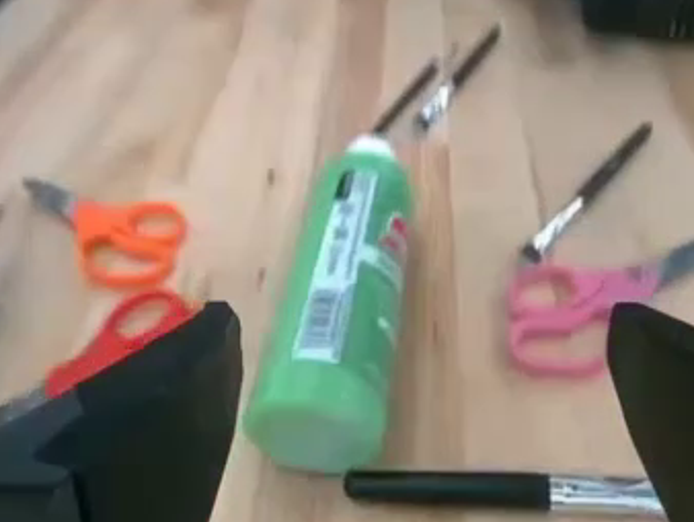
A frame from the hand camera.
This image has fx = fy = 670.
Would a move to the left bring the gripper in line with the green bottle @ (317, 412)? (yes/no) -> Yes.
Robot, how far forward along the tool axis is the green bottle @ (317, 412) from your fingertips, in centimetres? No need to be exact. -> 8
